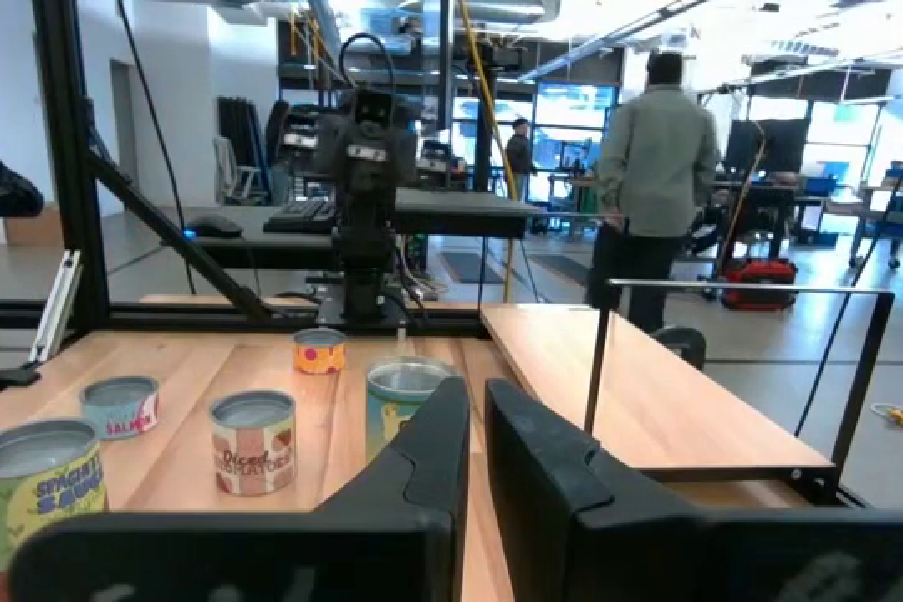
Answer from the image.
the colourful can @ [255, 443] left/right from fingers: 14.0 cm left
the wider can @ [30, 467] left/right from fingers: 23.4 cm left
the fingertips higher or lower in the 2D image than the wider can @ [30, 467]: higher
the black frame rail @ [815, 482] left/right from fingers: 27.5 cm right
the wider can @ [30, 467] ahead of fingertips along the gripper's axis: 15.0 cm
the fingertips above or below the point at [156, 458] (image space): above
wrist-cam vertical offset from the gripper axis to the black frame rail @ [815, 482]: 20.9 cm down
